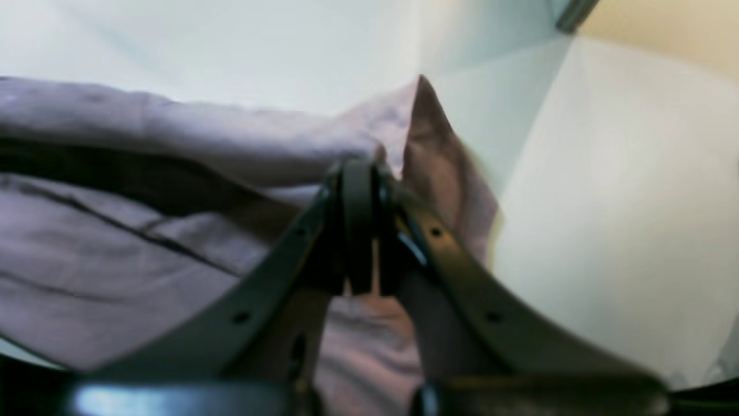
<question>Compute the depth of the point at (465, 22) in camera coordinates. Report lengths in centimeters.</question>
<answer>34.2 centimeters</answer>
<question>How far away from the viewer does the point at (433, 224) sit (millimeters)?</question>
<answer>86 millimeters</answer>
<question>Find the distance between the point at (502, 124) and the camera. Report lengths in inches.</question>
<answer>11.7 inches</answer>
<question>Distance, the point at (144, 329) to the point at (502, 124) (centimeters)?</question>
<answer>34.0 centimeters</answer>
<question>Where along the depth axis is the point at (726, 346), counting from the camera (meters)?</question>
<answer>0.234 meters</answer>
